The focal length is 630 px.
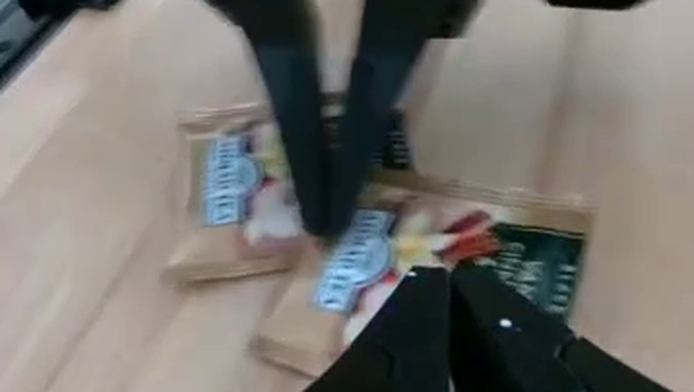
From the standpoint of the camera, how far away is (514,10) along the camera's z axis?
0.234m

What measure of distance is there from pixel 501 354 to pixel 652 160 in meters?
0.131

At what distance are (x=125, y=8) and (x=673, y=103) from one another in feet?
0.790

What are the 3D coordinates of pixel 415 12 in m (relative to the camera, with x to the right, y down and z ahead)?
(0.019, -0.049, 0.167)

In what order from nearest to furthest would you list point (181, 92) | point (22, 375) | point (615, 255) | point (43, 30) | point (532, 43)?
1. point (615, 255)
2. point (22, 375)
3. point (532, 43)
4. point (181, 92)
5. point (43, 30)

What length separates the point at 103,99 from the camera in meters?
0.258

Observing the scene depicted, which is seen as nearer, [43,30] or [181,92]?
[181,92]

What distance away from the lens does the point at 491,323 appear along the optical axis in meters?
0.080

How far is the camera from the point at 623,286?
0.518ft

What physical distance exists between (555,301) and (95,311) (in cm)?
13.3

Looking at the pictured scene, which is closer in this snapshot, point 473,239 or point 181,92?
point 473,239

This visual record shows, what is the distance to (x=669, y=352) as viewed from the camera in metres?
0.145

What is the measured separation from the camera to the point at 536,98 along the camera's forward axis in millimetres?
204

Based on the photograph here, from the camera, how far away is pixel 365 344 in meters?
0.074

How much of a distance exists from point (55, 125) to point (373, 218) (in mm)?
143

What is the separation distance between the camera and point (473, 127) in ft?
0.666

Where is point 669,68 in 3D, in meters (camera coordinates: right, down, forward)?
(0.106, -0.042, 0.199)

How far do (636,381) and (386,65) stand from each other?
123mm

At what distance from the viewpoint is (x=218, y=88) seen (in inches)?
9.69

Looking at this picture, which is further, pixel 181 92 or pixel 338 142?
pixel 181 92

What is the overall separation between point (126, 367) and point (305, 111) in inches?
3.40

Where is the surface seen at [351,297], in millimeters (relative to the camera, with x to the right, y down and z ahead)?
(2, 28, 175)

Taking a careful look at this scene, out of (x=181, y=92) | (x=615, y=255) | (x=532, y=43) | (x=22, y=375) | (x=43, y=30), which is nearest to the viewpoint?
(x=615, y=255)
